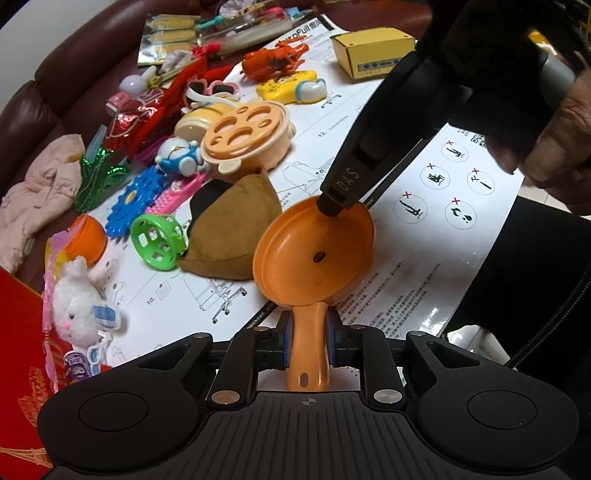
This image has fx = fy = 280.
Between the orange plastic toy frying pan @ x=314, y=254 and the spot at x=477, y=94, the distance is 141 mm.
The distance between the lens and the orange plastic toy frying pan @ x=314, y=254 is 188 mm.
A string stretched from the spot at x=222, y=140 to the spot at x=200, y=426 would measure 280 mm.
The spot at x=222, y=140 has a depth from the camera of 271 mm.
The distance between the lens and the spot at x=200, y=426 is 50 mm.
